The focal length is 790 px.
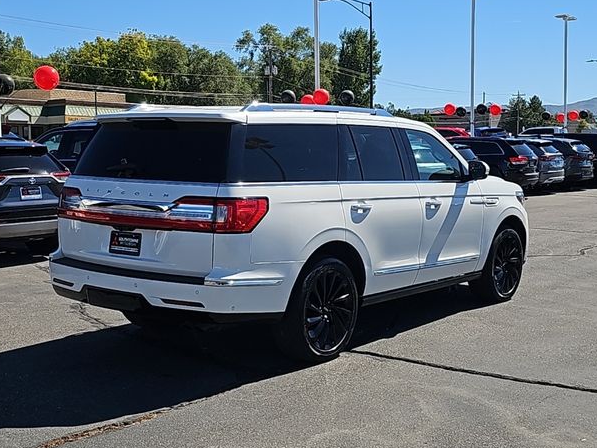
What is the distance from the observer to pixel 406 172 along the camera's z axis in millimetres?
6870

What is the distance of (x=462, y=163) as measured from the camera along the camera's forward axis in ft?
25.1

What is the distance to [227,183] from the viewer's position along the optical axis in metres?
5.33

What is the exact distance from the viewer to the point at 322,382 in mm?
5605

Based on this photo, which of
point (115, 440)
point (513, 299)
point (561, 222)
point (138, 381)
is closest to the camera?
point (115, 440)

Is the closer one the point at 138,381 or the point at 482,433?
the point at 482,433

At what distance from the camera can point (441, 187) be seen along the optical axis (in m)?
7.21

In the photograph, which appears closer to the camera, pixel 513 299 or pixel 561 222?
pixel 513 299

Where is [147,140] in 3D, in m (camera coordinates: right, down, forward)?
(-1.11, -0.61, 5.82)

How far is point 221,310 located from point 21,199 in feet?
19.5

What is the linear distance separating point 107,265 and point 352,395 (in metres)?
1.99

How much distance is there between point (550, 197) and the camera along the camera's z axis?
74.9 feet

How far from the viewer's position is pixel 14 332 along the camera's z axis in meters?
6.94

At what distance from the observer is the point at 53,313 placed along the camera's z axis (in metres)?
7.70

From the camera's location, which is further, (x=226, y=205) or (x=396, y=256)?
(x=396, y=256)

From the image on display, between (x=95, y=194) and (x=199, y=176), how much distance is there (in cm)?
90

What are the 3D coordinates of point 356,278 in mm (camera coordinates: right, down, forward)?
(465, 437, 6353)

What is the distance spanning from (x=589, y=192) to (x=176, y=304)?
72.5 feet

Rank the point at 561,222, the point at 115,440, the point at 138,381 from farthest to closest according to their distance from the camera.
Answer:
the point at 561,222 → the point at 138,381 → the point at 115,440

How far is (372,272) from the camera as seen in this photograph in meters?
6.36

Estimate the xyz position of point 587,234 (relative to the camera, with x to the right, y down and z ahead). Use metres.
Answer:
(5.12, 0.19, 14.00)

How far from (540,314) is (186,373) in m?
3.74

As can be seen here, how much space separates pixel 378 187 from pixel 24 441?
3.32m
